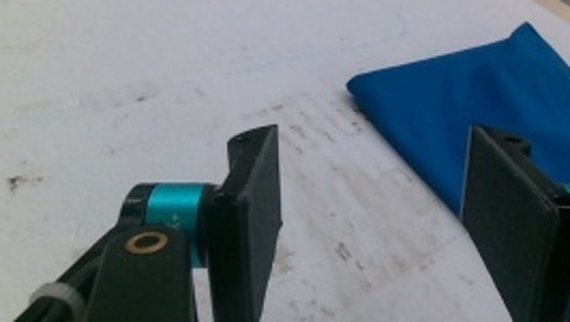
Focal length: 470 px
Which one is more distant from the lens: the point at column 408, row 299 or the point at column 183, row 54?
=> point at column 183, row 54
What depth does the camera see the cloth at column 541, row 104 at? (in m) Leave out the unit.
=> 0.307
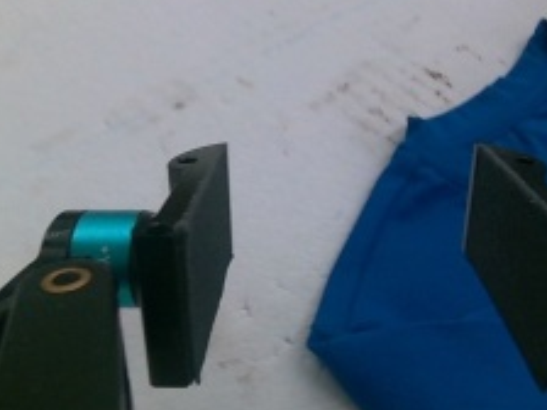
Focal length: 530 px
Which one is more distant from the lens: the point at column 152, row 106 or the point at column 123, row 279?
=> point at column 152, row 106
What depth does the camera see the point at column 501, row 233 at? (in m) Leave out the unit.
=> 0.093
